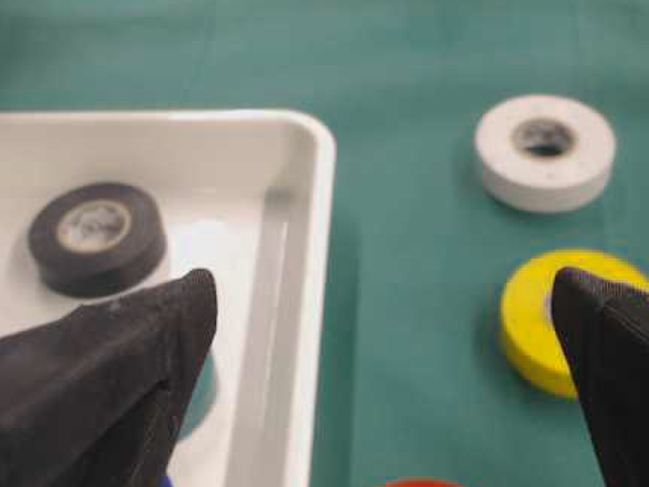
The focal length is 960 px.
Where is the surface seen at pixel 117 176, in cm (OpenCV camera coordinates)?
(-11.4, -3.7, 53.9)

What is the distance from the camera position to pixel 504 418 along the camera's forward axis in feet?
1.42

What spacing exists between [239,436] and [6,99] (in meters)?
0.29

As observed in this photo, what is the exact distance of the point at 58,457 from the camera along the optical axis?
106 millimetres

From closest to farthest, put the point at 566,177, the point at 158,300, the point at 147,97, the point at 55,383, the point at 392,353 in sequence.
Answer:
the point at 55,383
the point at 158,300
the point at 392,353
the point at 566,177
the point at 147,97

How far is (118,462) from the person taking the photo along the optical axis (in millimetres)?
136

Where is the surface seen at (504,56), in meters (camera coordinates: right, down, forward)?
(0.114, -0.118, 0.605)

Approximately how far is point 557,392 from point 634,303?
0.31 metres

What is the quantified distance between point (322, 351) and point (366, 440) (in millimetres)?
54

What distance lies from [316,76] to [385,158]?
0.09 meters

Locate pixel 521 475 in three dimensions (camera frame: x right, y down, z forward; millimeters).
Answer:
(85, 100, 411)

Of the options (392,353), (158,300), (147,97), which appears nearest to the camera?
(158,300)

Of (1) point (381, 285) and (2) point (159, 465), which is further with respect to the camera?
(1) point (381, 285)

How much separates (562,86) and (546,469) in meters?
0.26

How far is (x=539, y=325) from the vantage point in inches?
17.37

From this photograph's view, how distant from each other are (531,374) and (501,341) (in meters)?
0.03

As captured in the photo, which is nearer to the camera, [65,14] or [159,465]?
[159,465]

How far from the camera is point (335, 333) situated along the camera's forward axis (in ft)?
1.54

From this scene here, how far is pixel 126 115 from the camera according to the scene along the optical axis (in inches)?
20.61

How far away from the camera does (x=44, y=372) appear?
0.361 ft

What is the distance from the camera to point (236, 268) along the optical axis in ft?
1.64

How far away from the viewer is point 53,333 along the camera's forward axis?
12.5 cm

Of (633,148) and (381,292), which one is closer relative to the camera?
(381,292)
